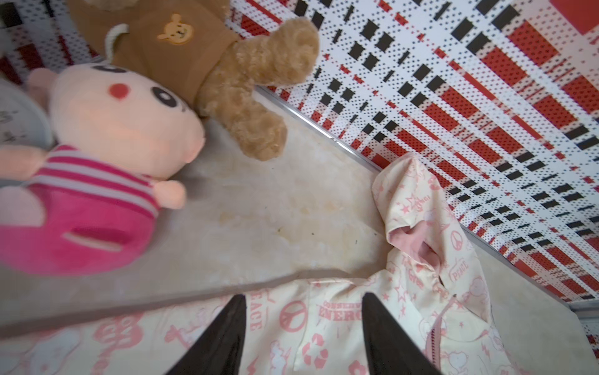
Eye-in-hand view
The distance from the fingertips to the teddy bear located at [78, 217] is 16.3 centimetres.
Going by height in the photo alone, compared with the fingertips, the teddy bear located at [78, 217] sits higher.
